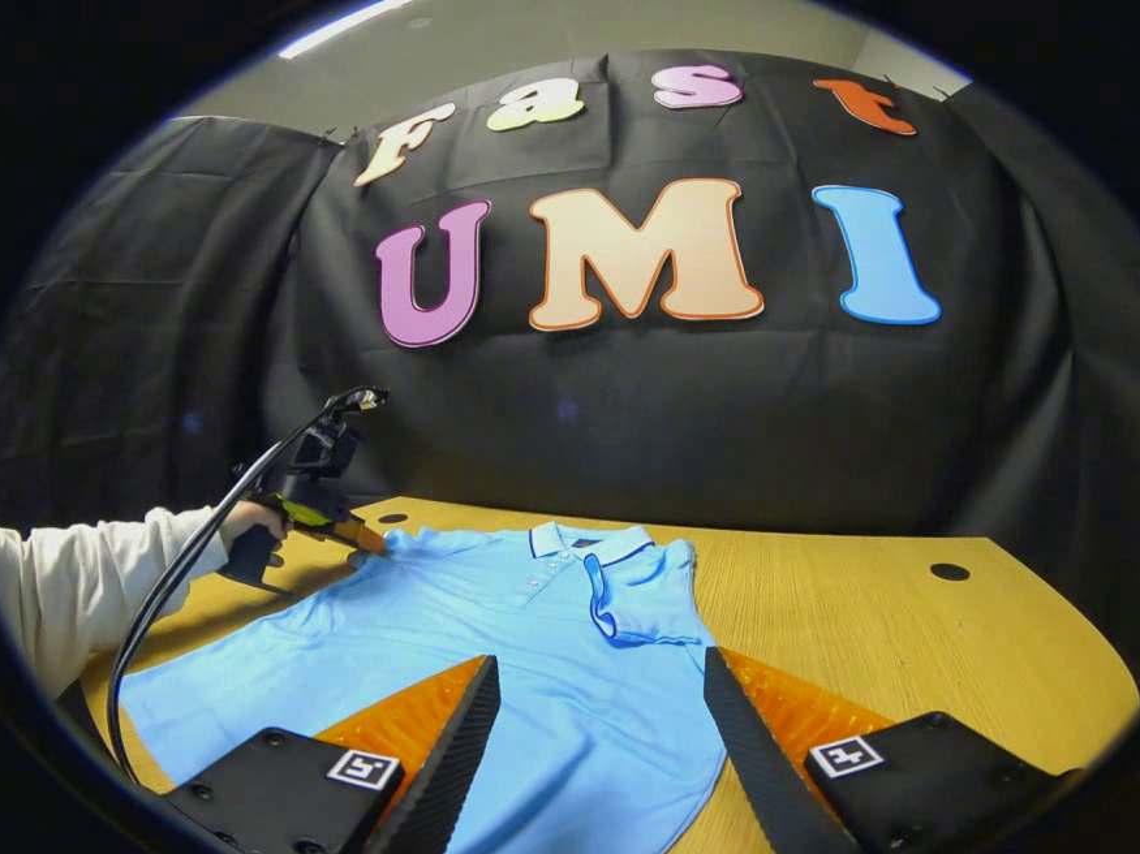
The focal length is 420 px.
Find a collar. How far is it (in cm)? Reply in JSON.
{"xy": [626, 542], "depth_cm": 52.9}
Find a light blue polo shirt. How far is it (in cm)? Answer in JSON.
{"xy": [602, 757], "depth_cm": 19.3}
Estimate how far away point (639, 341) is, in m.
0.588
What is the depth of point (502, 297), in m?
0.616
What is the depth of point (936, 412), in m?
0.479
